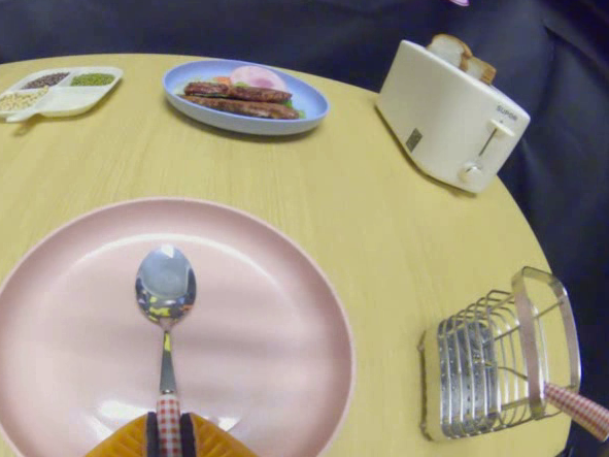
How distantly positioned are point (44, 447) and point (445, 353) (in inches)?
9.64

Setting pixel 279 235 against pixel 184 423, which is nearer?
pixel 184 423

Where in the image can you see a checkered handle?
[583, 411]

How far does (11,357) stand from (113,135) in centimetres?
25.6

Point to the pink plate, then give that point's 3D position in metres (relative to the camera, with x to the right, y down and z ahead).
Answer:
(45, 351), at (-0.128, 0.072, 0.120)

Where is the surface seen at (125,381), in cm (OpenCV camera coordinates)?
(-8.5, 8.8, 13.1)

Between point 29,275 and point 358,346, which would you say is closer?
point 29,275

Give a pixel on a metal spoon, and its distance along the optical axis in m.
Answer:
(166, 286), 0.171 m

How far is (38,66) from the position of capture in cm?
37.8

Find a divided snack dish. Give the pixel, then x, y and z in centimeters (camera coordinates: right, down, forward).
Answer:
(55, 91), at (-27.5, -21.4, 29.0)

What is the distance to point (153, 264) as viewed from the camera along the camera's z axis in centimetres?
17.6

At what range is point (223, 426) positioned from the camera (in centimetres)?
13.6

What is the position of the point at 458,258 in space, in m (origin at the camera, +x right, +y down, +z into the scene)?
(0.171, 0.028, 0.328)

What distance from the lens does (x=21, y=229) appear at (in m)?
0.170

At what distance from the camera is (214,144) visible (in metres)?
0.311

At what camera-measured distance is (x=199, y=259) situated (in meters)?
0.200

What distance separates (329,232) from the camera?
273mm

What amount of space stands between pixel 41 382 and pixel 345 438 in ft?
0.581

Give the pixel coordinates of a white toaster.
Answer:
(452, 119)

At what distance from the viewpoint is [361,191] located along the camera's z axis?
33.7cm

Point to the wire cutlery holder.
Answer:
(481,366)

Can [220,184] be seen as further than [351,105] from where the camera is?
No

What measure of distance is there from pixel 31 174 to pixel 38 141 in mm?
63
